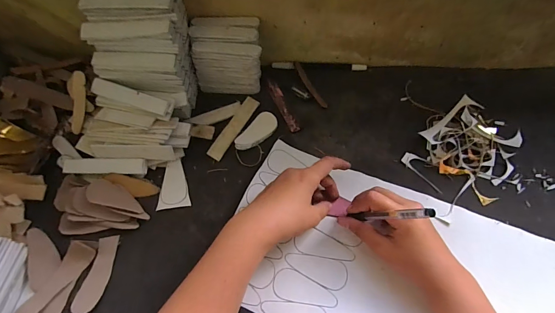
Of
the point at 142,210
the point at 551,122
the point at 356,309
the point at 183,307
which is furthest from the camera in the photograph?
the point at 551,122

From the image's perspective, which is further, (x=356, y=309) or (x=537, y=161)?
(x=537, y=161)

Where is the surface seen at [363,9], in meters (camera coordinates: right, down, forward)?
(0.111, -0.191, 0.409)

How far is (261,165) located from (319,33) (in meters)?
0.203

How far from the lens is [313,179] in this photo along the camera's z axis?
34.5cm

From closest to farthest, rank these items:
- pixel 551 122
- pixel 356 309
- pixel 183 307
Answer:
pixel 183 307
pixel 356 309
pixel 551 122

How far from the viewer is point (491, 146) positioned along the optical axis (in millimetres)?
421

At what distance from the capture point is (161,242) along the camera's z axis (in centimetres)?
38.3

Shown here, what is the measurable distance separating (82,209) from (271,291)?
0.248 meters

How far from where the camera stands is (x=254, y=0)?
40.3cm

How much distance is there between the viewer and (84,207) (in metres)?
0.384

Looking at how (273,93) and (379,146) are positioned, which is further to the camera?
(273,93)

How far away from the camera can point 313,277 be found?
361 mm

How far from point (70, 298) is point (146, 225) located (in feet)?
0.350

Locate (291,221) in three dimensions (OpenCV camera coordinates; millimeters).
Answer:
(14, 66, 321)

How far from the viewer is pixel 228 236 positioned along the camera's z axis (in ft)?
1.016

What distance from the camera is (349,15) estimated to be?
0.418m

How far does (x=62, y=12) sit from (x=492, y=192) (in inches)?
24.27

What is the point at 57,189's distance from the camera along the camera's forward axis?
15.94 inches

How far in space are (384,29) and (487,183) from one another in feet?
0.806

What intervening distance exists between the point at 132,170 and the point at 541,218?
1.690 ft

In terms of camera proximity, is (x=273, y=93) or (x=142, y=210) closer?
(x=142, y=210)

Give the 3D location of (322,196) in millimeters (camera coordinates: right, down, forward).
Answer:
(57, 51, 399)
